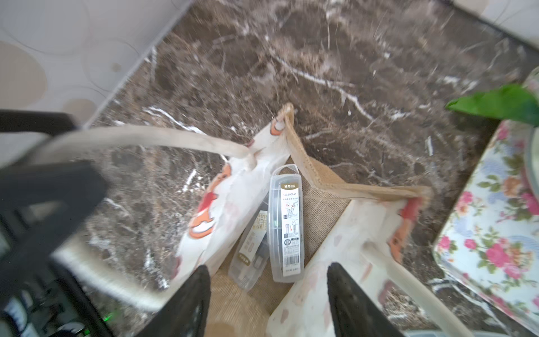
Compute the distance along the gripper's forward axis from the finger tips to the floral tray at (485, 248). Round it.
Roughly 11 centimeters.
The floral tray at (485, 248): left or right of the hand?
Confirmed: right.
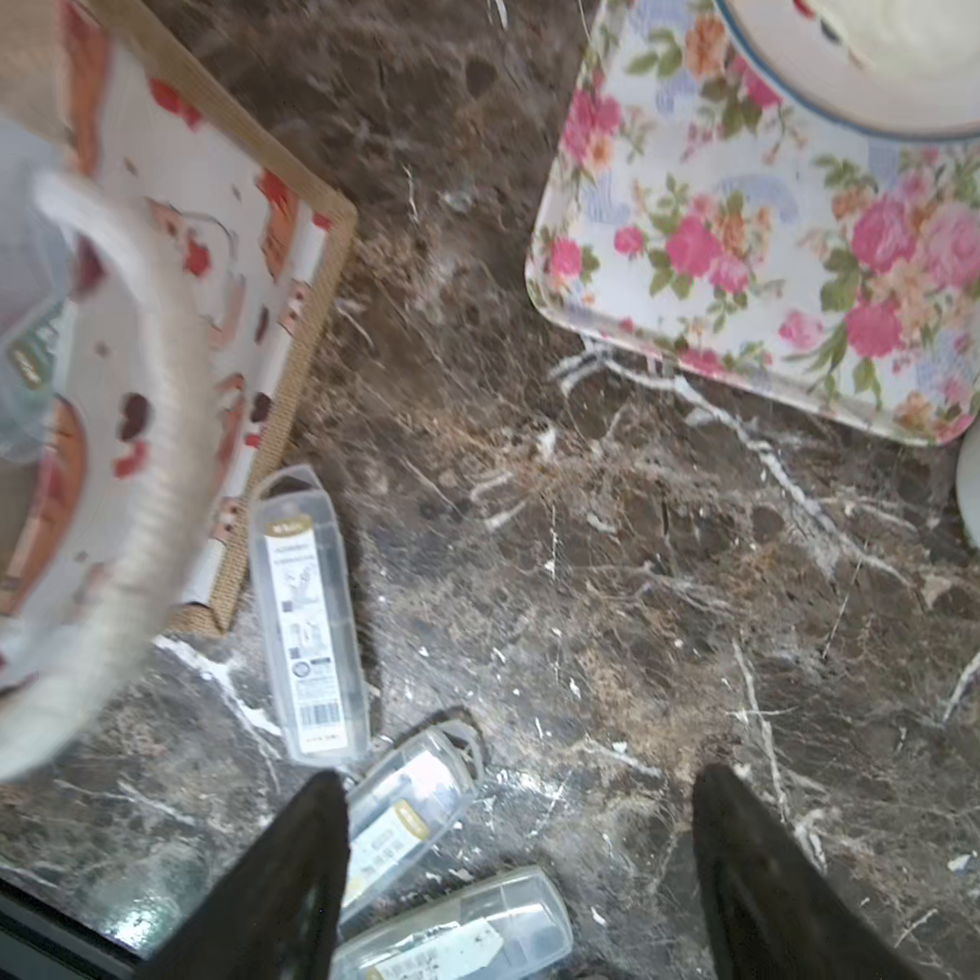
Compute the distance along the gripper's forward axis from the finger tips to the flowered tray at (791, 253). Round it.
Roughly 22 centimeters.
The flowered tray at (791, 253): left or right of the hand?
Confirmed: right.
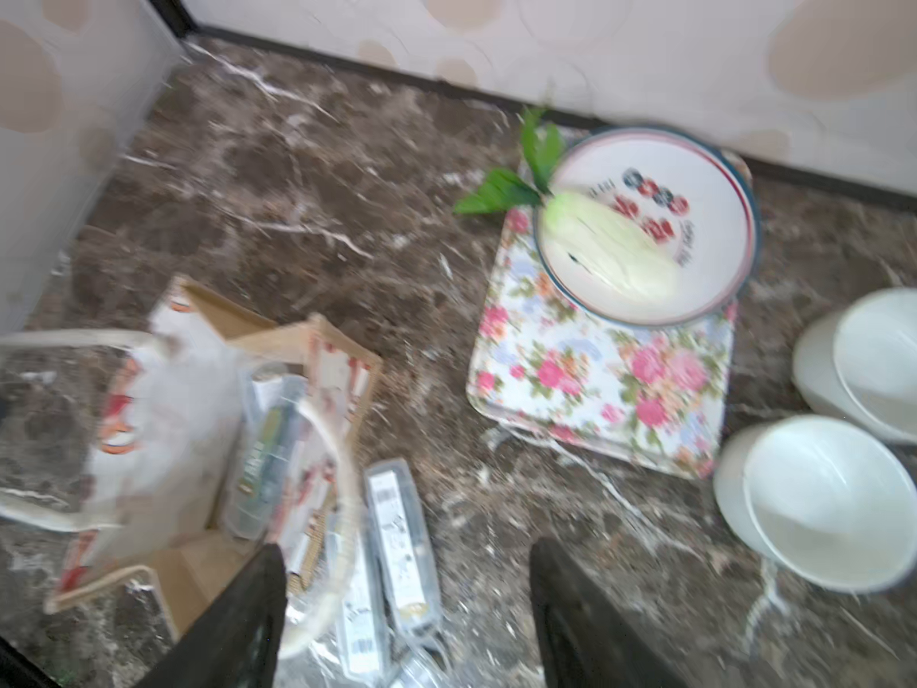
Compute the distance along the gripper's forward axis from the finger tips to the flowered tray at (624, 390). Round it.
Roughly 24 centimeters.
The flowered tray at (624, 390): left or right of the hand?
Confirmed: right.
